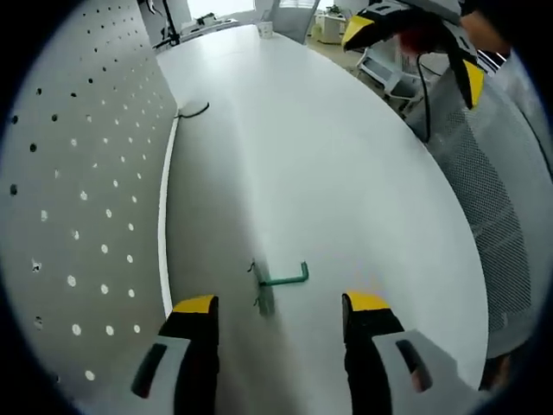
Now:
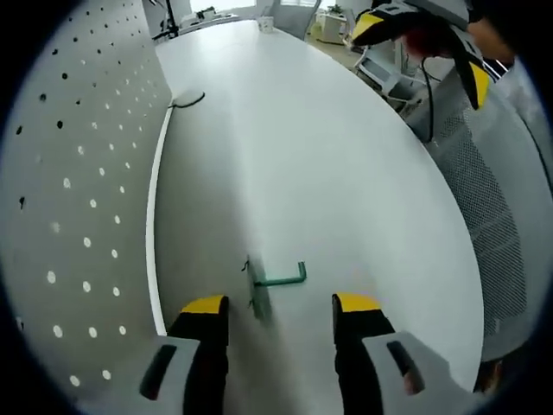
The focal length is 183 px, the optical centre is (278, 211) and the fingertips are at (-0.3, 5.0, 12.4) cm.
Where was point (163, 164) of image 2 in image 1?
[172, 174]
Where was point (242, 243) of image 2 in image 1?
[247, 246]
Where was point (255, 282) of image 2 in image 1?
[260, 282]
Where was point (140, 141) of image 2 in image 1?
[149, 152]
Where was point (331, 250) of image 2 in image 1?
[333, 250]
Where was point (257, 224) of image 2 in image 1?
[261, 227]
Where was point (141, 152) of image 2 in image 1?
[150, 163]
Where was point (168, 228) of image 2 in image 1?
[179, 235]
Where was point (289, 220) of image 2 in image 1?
[291, 223]
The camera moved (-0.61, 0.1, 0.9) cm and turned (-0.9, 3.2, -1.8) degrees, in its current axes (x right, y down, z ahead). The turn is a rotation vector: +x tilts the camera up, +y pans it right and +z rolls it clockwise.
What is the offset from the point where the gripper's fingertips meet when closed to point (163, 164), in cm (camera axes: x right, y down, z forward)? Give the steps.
Same point in image 1: (172, 174)
Lens distortion: too large to triangulate
Depth ≈ 17.4 cm
Right of the camera ≈ -13.1 cm
Down from the camera ≈ -5.3 cm
Offset = (right, down, depth) - fingertips = (-13.1, -5.3, 17.4) - (-0.3, 5.0, 12.4) = (-12.8, -10.3, 5.0) cm
Between the fingers? no
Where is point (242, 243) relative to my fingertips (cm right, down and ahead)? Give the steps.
Same point in image 1: (247, 246)
Lens distortion: small
Without the rotation = (247, 246) rotated by (0.9, -3.2, 1.8) degrees = (235, 242)
Disparity in x = 235 - 242 = -7 px, too small to triangulate
Depth ≈ 14.0 cm
Right of the camera ≈ -2.9 cm
Down from the camera ≈ 2.5 cm
Offset = (right, down, depth) - fingertips = (-2.9, 2.5, 14.0) - (-0.3, 5.0, 12.4) = (-2.6, -2.5, 1.6) cm
Between the fingers? no
